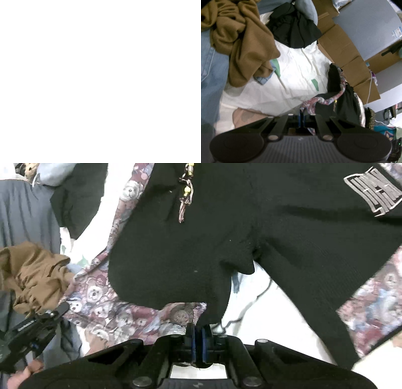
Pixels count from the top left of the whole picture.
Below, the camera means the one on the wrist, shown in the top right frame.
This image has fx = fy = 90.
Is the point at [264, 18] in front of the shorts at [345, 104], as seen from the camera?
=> yes
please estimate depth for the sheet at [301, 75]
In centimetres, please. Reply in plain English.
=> In camera coordinates, the sheet at [301, 75] has a depth of 33.3 centimetres.
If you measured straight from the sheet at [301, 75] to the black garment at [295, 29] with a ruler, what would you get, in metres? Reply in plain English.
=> The 3D distance between the sheet at [301, 75] and the black garment at [295, 29] comes to 0.200 metres.
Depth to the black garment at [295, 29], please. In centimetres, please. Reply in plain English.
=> The black garment at [295, 29] has a depth from the camera of 32.4 centimetres.
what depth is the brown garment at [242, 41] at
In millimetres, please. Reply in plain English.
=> In camera coordinates, the brown garment at [242, 41] has a depth of 105 millimetres.
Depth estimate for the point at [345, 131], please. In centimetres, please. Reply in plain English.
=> The range from the camera to the point at [345, 131] is 6.1 centimetres.
